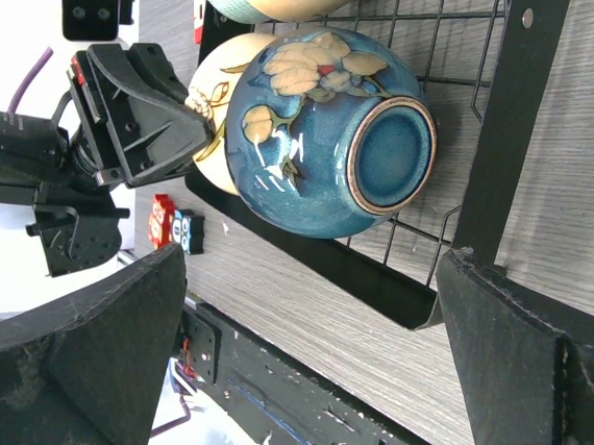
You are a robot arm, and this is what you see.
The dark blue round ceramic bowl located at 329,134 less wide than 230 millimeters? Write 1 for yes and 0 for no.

1

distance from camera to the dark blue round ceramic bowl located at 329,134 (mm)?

211

